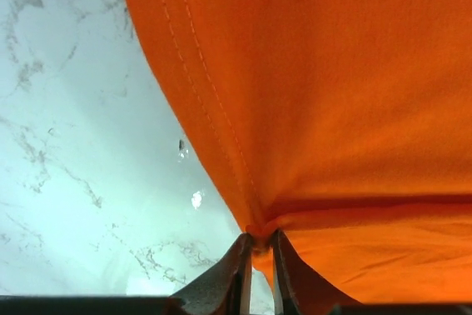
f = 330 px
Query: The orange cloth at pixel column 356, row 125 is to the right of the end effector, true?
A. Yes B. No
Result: A
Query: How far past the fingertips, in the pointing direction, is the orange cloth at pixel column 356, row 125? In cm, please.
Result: 0.9 centimetres
